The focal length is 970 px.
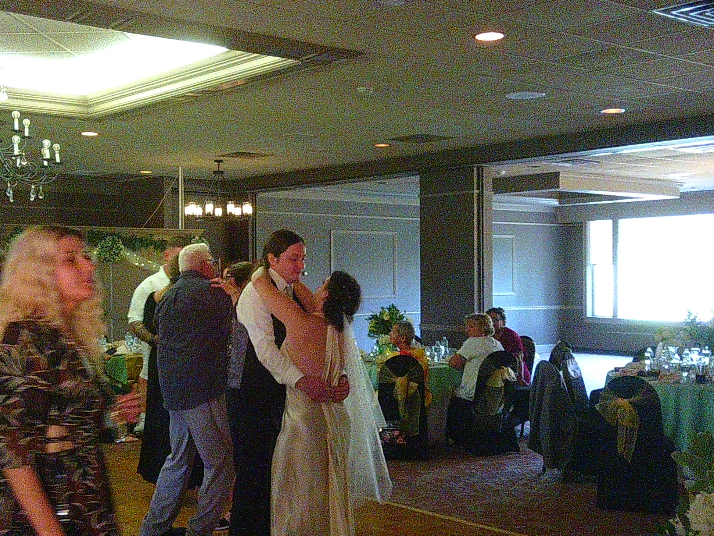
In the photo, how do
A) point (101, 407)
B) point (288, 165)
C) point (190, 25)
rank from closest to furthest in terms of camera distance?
point (101, 407) < point (190, 25) < point (288, 165)

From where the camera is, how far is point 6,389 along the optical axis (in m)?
2.18

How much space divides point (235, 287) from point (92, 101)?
15.4 feet

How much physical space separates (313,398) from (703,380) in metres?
3.90

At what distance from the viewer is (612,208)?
821 inches

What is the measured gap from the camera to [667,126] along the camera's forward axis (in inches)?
411

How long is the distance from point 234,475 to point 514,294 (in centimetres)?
1657

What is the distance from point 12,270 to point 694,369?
574 cm

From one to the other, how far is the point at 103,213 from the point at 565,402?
10.7 metres

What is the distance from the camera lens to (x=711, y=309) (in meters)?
19.6

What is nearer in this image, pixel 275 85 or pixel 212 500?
pixel 212 500

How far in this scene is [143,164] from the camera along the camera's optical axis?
1344cm

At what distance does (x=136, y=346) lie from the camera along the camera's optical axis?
898 cm

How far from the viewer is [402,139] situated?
11455mm

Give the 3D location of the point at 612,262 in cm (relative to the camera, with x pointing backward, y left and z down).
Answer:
(-2117, -545, -11)

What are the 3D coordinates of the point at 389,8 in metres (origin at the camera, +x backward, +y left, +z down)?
(-5.80, -0.19, -1.54)

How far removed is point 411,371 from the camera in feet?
25.5

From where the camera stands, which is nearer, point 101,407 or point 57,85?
point 101,407

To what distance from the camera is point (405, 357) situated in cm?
780

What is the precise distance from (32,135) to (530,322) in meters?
13.4

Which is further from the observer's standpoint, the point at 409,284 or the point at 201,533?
the point at 409,284

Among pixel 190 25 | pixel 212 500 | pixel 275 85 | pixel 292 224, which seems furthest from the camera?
pixel 292 224

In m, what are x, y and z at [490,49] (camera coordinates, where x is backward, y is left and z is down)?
(-6.87, -0.92, -1.53)
